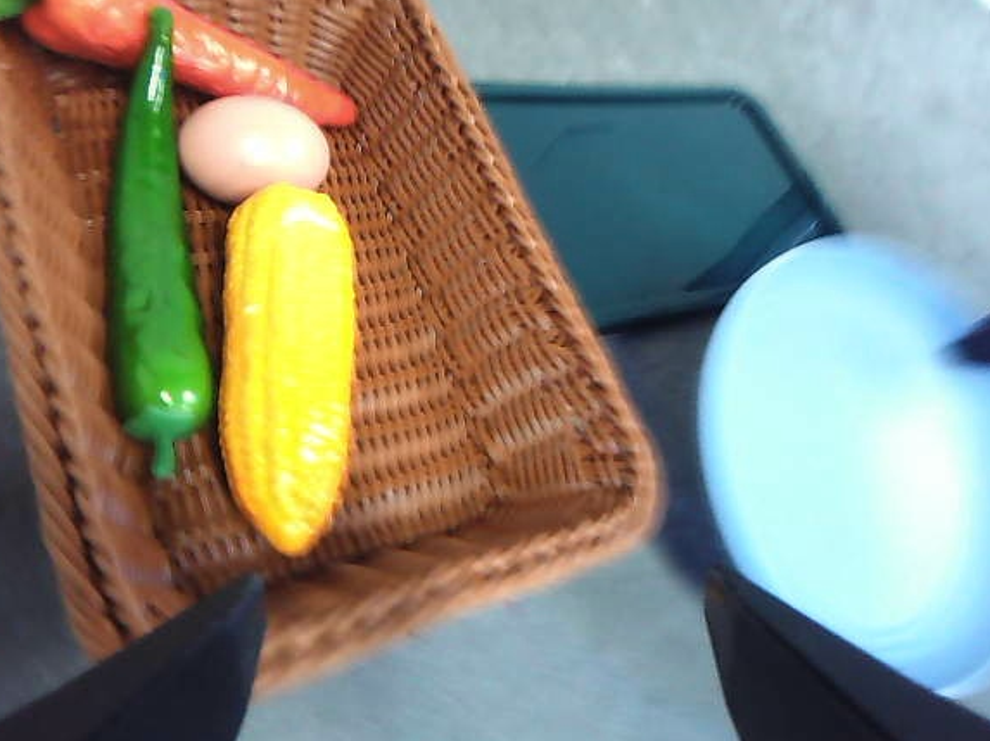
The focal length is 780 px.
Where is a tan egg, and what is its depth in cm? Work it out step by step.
Pixel: (254, 145)
Edges: (180, 160), (322, 132)
Apparent size = √((322 − 180)² + (160 − 132)²) = 145 px
True size ≈ 5.7 cm
Depth = focal length × true size / apparent size = 780 × 5.7 / 145 = 30.7 cm
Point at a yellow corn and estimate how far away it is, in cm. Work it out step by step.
Pixel: (289, 384)
Edges: (281, 551), (297, 187)
Apparent size = √((297 − 281)² + (551 − 187)²) = 364 px
True size ≈ 13.3 cm
Depth = focal length × true size / apparent size = 780 × 13.3 / 364 = 28.5 cm
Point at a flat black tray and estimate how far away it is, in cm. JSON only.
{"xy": [666, 194], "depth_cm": 48.3}
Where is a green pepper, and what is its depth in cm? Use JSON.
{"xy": [156, 280], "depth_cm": 27.5}
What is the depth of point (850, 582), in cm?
33.2
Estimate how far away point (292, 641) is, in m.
0.215
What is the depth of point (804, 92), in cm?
62.1
